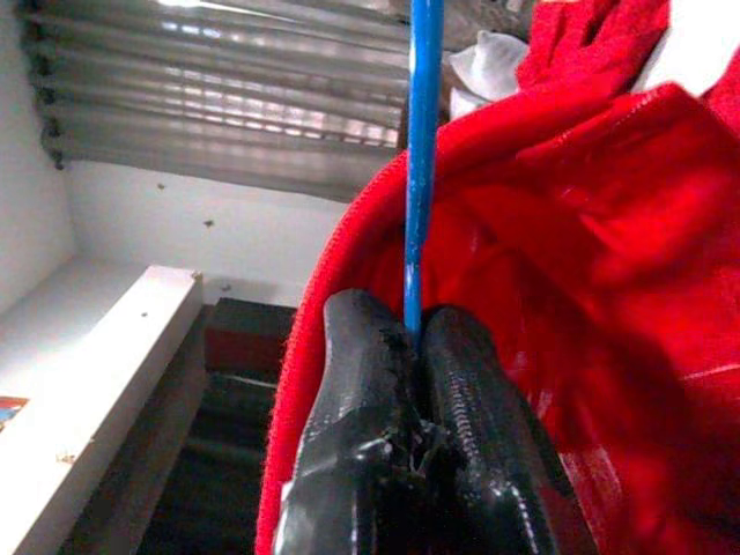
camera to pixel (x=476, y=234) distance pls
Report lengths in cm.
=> About 14.5 cm
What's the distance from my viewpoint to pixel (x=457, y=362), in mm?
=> About 71 mm
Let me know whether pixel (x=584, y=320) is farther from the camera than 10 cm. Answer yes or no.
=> Yes
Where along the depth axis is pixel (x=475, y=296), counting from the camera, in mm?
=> About 153 mm
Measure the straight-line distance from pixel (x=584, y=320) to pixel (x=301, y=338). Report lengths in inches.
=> About 4.1 in
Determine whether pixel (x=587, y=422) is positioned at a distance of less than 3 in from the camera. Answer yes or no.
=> No
